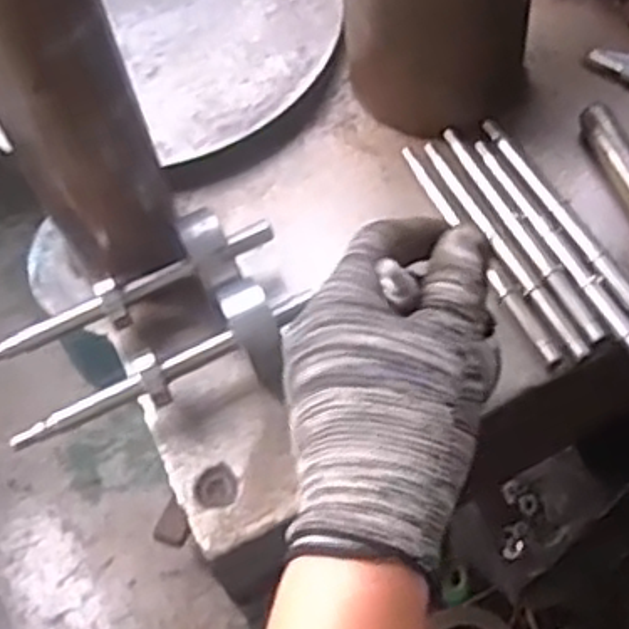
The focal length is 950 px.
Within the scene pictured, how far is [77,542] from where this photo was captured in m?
0.944

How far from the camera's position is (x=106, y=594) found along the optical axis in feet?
3.015

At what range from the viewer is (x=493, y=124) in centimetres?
57.6

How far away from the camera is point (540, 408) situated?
0.991 m

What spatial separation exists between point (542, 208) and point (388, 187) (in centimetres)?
9.4

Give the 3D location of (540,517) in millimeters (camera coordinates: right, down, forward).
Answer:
(204, 179, 856)

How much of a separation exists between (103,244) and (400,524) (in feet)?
0.816

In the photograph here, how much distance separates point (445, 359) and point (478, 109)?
0.267 meters

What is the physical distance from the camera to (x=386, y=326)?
371mm

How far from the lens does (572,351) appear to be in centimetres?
50.1

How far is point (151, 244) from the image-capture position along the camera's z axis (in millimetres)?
528

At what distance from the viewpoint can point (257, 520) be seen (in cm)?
48.1

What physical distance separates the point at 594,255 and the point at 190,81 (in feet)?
0.899

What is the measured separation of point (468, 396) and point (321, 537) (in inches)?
2.97

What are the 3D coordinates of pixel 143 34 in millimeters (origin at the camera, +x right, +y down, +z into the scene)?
(-112, -185, 625)

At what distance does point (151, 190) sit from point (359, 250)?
15.7cm

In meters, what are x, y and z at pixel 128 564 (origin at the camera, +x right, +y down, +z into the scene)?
(-0.171, 0.230, 0.932)

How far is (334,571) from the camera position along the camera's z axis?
352mm
